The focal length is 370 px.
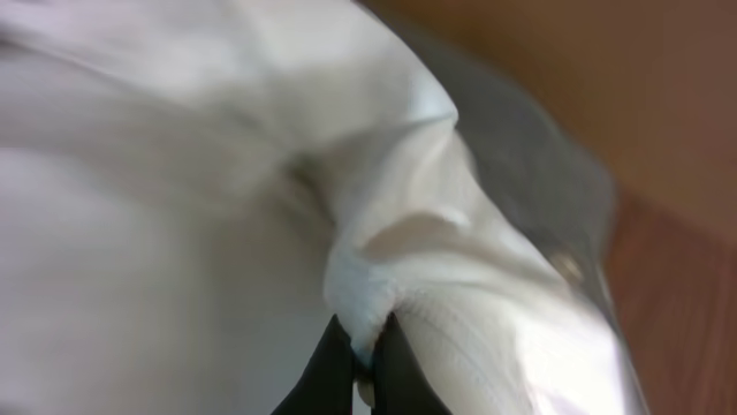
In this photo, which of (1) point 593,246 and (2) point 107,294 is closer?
(2) point 107,294

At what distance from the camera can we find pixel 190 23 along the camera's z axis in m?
0.250

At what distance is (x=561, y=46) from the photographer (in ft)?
0.749

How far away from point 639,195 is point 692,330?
90 millimetres

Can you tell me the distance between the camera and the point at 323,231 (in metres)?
0.235

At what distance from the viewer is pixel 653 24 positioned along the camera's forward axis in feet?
0.624

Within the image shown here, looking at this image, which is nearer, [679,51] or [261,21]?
[679,51]

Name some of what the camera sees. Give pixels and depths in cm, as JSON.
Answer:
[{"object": "white T-shirt", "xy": [219, 183], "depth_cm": 23.5}]

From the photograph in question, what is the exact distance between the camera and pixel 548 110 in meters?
0.263

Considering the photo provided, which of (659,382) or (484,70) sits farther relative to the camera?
(484,70)

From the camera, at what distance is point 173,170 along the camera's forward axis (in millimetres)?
234

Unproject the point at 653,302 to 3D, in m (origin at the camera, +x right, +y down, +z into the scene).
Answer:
(0.177, 0.059, 0.227)

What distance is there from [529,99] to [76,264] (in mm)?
313

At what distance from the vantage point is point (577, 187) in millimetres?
260

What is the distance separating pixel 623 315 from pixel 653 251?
0.052m

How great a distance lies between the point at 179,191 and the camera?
23.3 cm

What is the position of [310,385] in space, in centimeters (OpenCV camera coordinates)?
(-0.9, 3.0, 6.2)

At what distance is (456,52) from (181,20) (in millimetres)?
192
